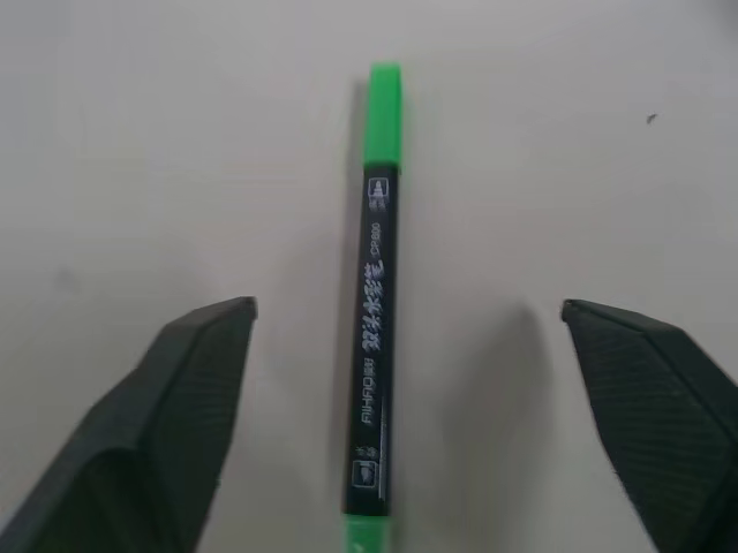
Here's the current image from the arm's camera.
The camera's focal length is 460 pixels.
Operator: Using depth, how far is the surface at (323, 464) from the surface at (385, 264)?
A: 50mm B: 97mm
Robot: A
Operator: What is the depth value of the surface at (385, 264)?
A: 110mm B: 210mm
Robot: A
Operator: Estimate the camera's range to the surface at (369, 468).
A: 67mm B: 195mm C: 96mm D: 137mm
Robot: C
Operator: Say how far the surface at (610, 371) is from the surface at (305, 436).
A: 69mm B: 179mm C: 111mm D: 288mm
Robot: A
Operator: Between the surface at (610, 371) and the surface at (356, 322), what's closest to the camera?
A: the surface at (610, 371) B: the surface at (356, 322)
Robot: A
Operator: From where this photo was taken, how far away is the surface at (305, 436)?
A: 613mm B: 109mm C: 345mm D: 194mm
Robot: B
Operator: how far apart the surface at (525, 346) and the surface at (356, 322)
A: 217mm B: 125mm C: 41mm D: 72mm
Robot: C
